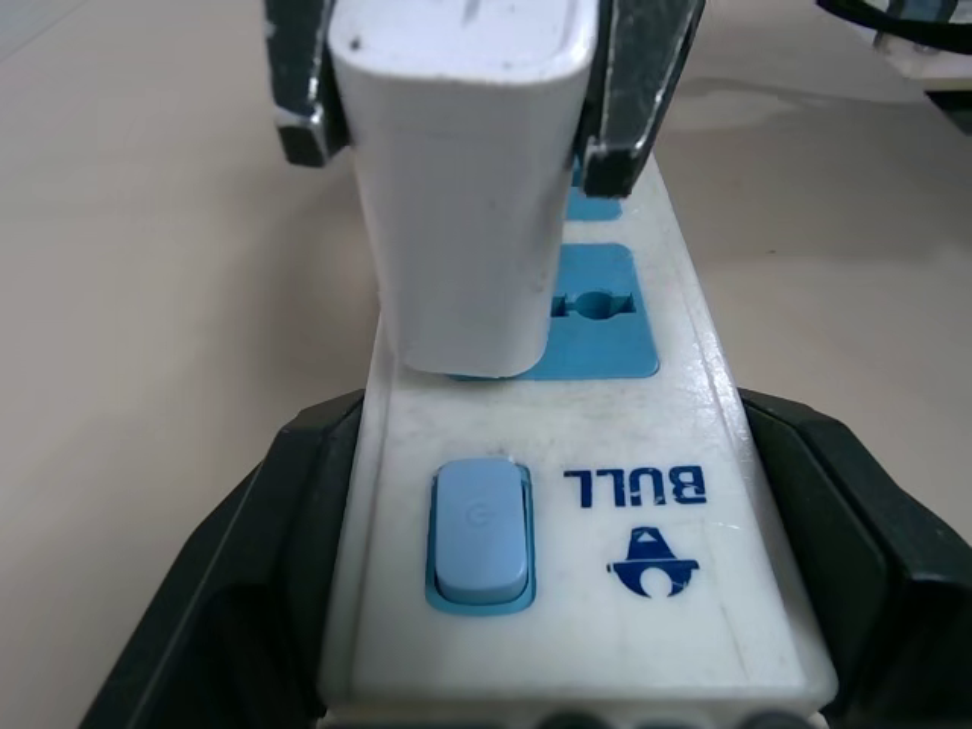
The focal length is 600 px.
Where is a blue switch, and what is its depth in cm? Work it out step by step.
Position in the image: (480, 512)
Edge pixels: (481, 459), (481, 605)
Size in pixels = 605 - 459 = 146 px
Physical size ≈ 1.8 cm
Depth = focal length × physical size / size in pixels = 600 × 1.8 / 146 = 7.4 cm
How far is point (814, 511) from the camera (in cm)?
7.0
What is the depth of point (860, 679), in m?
0.063
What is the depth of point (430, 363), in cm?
8.6
